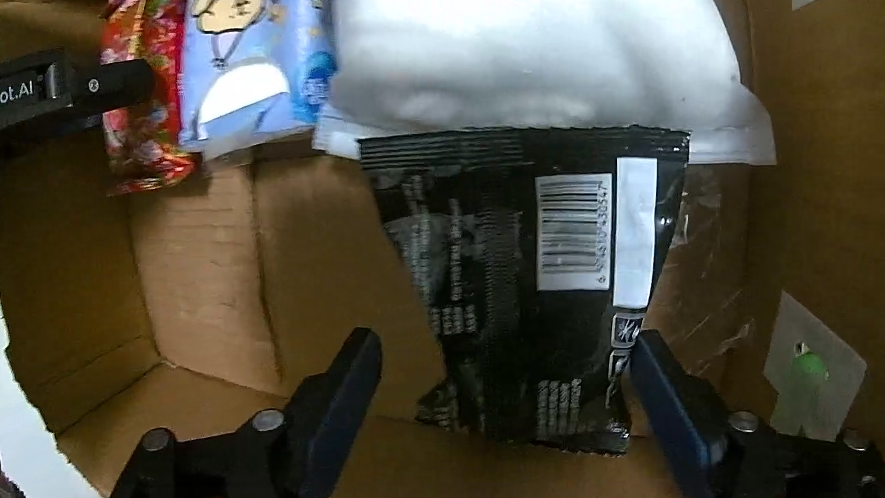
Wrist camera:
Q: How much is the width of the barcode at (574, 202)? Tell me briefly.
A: Width-wise, the barcode at (574, 202) comes in at 1.8 cm.
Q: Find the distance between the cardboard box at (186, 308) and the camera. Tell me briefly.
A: The distance between the lens and the cardboard box at (186, 308) is 18.2 cm.
